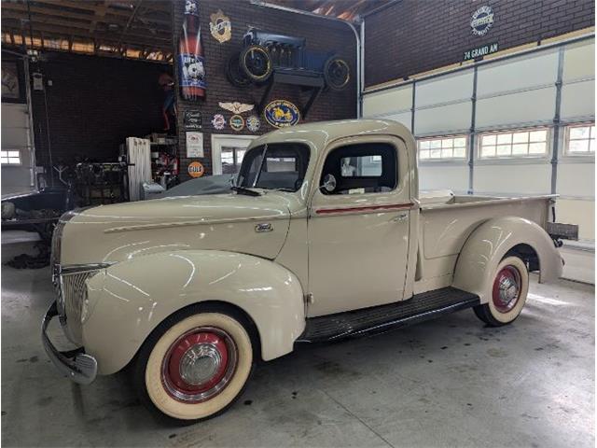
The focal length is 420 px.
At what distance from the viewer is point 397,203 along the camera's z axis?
9.58 ft

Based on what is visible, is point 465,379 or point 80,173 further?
point 80,173

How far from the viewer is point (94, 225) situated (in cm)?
231

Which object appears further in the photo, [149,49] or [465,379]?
[149,49]

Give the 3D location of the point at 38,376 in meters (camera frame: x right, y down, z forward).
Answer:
(-1.75, 1.03, 2.80)

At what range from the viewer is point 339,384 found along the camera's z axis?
2680mm

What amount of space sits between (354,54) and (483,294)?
6.38 meters

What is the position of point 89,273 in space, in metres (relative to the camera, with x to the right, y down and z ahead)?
(-1.14, 0.27, 2.25)

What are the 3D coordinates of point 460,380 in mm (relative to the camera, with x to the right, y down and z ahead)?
(1057, 1020, 2713)

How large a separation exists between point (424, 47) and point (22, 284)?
6.92 metres

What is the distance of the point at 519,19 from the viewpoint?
18.7ft

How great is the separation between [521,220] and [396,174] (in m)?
1.40

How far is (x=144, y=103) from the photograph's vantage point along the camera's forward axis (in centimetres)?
1206

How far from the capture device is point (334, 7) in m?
7.87

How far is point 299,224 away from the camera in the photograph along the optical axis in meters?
2.63

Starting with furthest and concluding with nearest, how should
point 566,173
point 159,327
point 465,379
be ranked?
point 566,173 > point 465,379 > point 159,327

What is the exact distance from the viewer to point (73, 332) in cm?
228

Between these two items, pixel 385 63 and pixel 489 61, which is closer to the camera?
pixel 489 61

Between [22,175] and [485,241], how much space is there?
11460 mm

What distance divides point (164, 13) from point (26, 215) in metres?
4.81

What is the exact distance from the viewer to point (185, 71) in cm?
664

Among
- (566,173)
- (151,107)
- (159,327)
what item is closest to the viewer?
(159,327)

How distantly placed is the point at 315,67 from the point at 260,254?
599 centimetres
